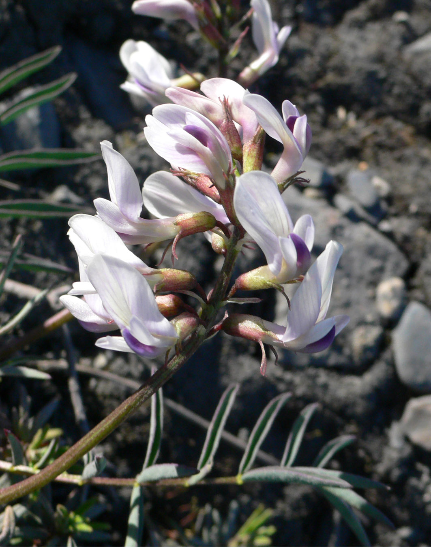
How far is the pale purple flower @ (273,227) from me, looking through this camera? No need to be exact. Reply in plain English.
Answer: The camera sees the pale purple flower @ (273,227) at a depth of 11 centimetres.
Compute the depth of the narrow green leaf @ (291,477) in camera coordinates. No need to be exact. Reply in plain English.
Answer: From the viewpoint of this photo, the narrow green leaf @ (291,477) is 13 centimetres away.
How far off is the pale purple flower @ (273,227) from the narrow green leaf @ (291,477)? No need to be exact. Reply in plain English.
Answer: In the real scene, the narrow green leaf @ (291,477) and the pale purple flower @ (273,227) are separated by 5 centimetres, point to point.
